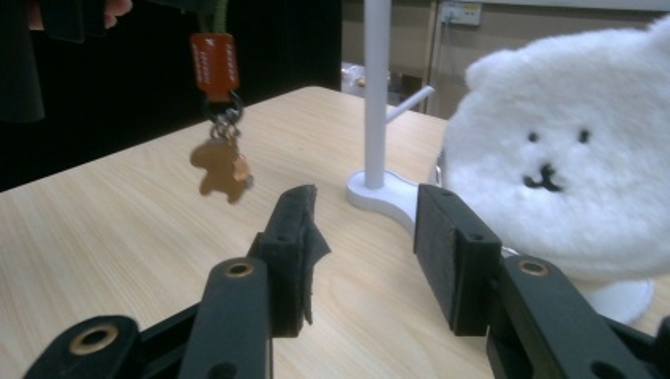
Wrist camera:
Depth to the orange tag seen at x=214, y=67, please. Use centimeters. 20.8 cm or so.
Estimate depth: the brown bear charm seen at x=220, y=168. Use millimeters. Approximately 230 mm.
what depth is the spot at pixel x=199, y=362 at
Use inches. Close to 1.9 in.
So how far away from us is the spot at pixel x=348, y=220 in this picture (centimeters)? Maybe 32.4 cm.
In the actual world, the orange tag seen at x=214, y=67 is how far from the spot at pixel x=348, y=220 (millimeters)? It's about 178 mm.
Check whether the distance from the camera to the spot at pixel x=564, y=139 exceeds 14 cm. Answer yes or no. Yes.
